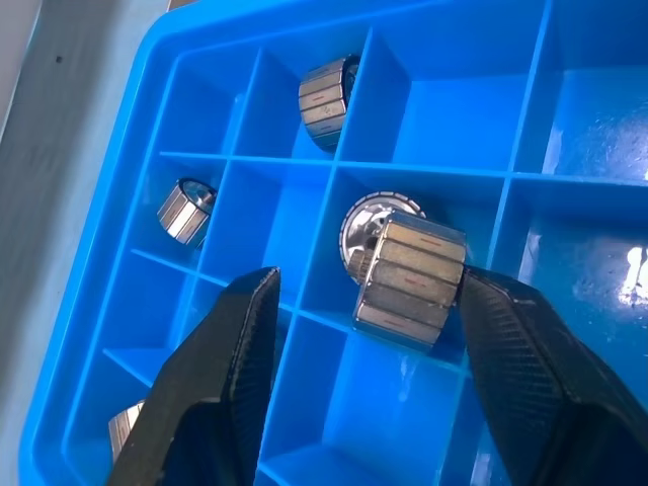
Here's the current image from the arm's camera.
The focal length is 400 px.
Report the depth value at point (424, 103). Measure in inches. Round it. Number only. 6
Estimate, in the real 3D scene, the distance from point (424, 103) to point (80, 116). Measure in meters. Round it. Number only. 0.35
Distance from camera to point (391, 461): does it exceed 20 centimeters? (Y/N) N
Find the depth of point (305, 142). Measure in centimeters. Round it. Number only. 18
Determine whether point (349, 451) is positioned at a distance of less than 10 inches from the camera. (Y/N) Y
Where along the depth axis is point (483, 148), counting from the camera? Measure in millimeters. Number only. 139
